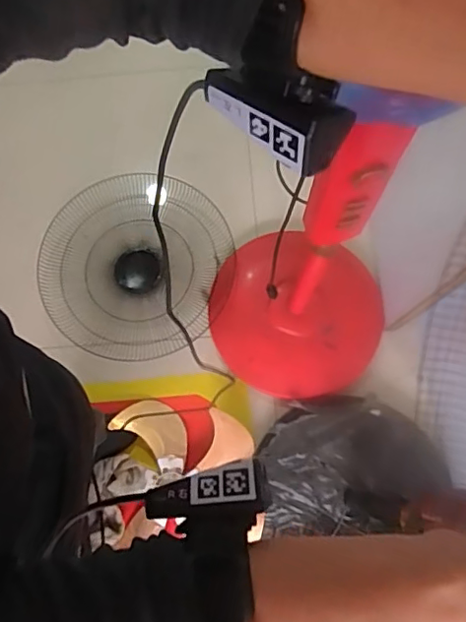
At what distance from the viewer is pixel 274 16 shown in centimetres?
20.3

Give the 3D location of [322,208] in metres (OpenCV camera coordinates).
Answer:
(0.125, -0.148, 0.814)

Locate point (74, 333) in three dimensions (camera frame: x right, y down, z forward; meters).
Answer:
(-0.417, 0.057, 1.439)

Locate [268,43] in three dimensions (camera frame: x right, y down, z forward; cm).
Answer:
(1.3, -10.1, 21.1)

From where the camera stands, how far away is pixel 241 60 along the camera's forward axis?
228 mm

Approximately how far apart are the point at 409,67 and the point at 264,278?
1.279 metres

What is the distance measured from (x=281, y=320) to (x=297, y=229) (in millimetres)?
246

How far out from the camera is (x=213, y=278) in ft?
4.929

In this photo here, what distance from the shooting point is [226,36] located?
0.712ft

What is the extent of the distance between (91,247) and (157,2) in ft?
4.506

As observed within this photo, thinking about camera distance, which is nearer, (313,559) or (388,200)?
(313,559)

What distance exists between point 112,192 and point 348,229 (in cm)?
88.7

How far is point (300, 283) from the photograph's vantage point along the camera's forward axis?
143.3 centimetres

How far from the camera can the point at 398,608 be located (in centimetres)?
28.1

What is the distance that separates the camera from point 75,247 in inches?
60.29

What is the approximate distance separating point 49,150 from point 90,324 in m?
0.621

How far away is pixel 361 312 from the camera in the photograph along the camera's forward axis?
54.54 inches

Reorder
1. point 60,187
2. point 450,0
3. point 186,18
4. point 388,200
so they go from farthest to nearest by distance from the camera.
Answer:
point 60,187 → point 388,200 → point 186,18 → point 450,0

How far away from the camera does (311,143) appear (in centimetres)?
24.3

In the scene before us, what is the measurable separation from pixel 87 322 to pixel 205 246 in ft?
1.234

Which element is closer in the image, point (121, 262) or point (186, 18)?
point (186, 18)

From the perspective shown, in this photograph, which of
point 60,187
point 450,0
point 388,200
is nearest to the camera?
point 450,0

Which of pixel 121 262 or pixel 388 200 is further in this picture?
pixel 121 262
